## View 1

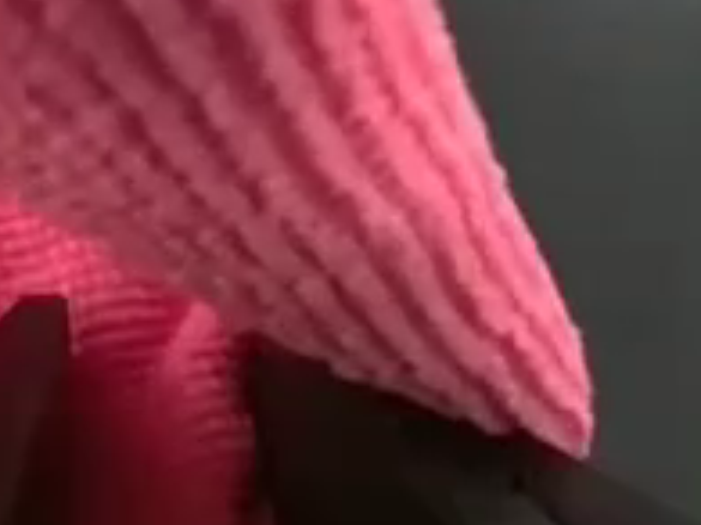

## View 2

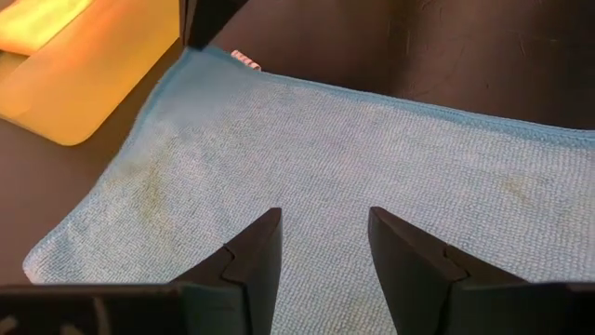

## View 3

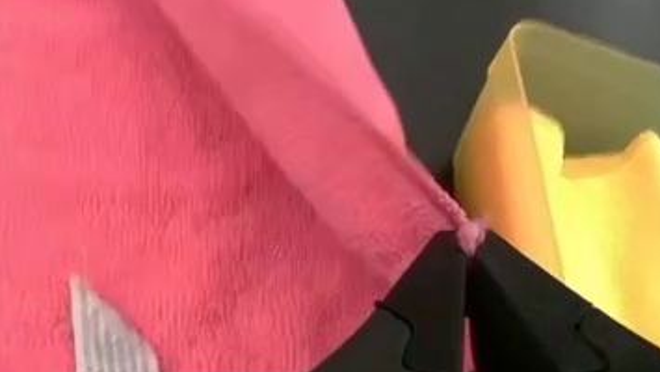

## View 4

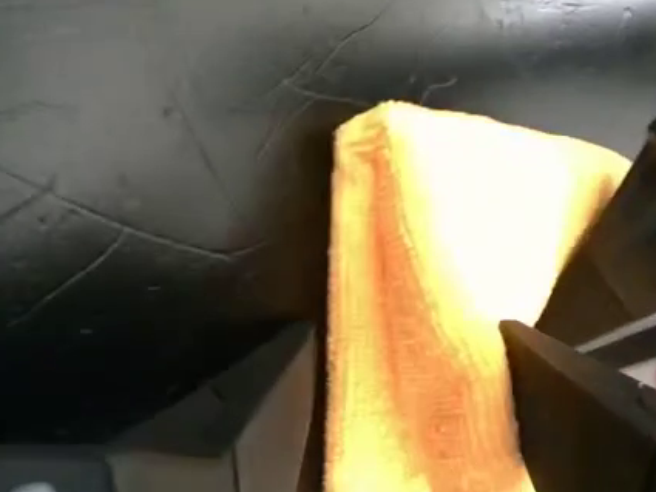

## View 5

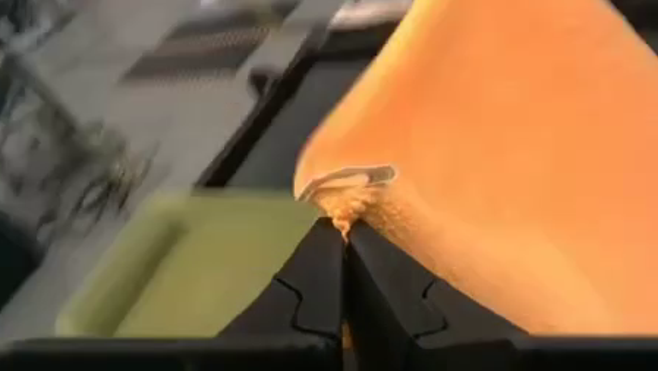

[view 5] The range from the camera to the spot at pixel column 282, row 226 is 49.9 centimeters.
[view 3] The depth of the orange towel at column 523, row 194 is 19.0 centimeters.
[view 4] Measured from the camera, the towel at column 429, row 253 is 9.7 centimeters away.
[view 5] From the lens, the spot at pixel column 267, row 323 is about 6.2 centimeters away.
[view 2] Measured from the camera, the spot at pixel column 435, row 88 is 19.8 centimeters away.
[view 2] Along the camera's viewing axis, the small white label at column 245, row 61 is 25.5 centimeters out.
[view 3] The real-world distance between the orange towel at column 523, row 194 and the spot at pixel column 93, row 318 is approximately 13.1 centimeters.
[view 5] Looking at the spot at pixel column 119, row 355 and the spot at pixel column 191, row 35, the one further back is the spot at pixel column 191, row 35.
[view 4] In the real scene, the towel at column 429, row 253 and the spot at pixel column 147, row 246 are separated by 5.2 centimeters, point to point.
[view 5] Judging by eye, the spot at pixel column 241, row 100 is 268.8 centimeters from the camera.
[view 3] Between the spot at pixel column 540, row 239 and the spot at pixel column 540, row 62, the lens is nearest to the spot at pixel column 540, row 239.
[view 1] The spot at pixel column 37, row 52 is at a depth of 6.0 centimeters.
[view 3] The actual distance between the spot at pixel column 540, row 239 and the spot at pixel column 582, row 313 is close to 11.3 centimeters.
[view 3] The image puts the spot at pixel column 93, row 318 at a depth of 17.6 centimeters.
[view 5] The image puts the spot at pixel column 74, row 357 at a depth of 3.5 centimeters.
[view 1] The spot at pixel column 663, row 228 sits 14.6 centimeters from the camera.
